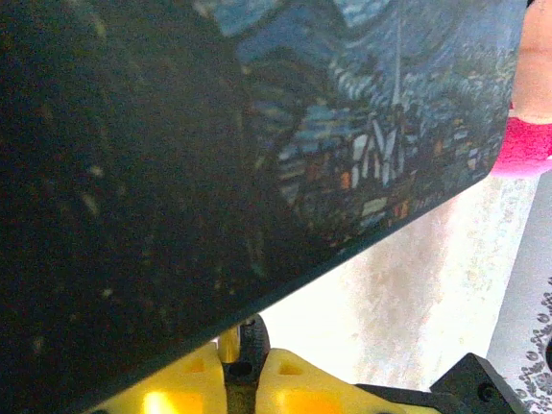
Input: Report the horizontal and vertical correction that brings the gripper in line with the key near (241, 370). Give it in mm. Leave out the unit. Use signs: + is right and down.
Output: [+0, -7]
